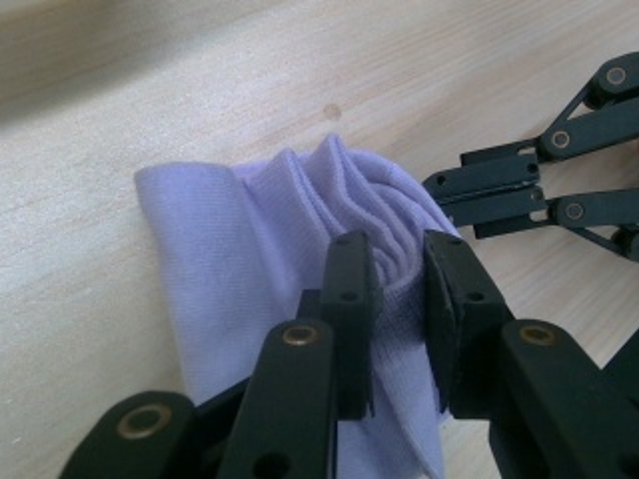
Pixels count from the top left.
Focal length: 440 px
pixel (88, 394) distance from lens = 11.9cm
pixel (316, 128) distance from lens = 14.5cm
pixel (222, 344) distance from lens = 9.5cm
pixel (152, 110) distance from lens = 12.8cm
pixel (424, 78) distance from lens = 16.1cm
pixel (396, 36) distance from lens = 15.8cm
